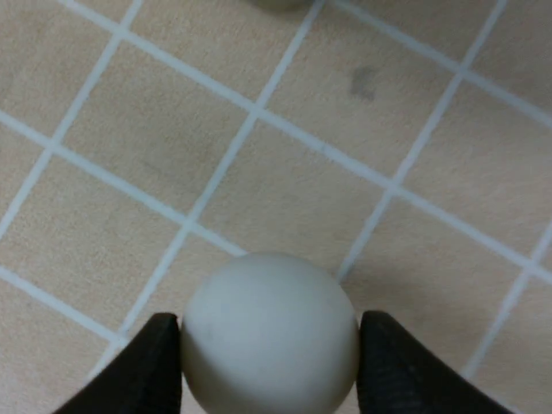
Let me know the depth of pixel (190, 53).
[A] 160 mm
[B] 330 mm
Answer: [A] 160 mm
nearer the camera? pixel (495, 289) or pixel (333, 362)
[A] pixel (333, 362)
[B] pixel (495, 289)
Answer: [A] pixel (333, 362)
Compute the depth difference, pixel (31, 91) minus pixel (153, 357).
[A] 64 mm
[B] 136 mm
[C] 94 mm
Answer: [A] 64 mm
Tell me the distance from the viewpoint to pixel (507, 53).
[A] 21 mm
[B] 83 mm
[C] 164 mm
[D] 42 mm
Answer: [C] 164 mm
